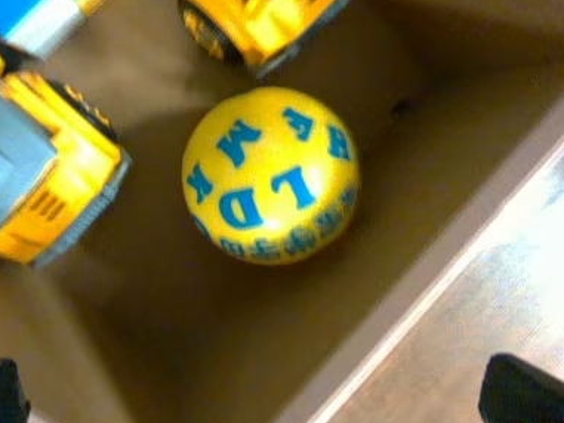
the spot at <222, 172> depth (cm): 15.9
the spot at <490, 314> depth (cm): 26.7
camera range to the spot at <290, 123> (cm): 16.0
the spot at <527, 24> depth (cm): 15.5
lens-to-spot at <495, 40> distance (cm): 17.2
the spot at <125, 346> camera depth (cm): 19.6
